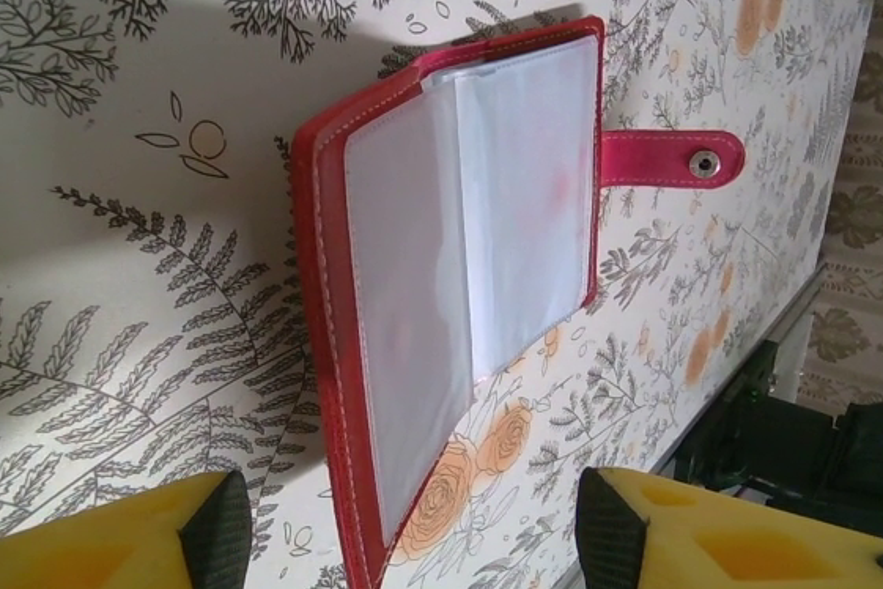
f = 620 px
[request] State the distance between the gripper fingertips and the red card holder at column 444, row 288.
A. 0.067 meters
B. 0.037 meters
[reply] A
